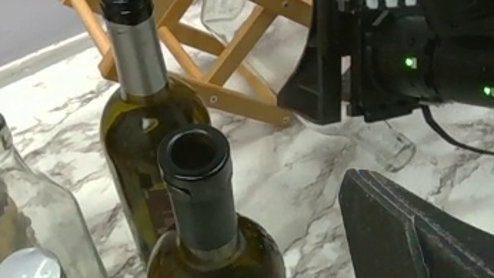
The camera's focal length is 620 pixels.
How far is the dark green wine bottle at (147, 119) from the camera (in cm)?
40.0
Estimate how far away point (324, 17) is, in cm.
44.8
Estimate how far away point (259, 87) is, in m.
0.659
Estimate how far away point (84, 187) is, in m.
0.610
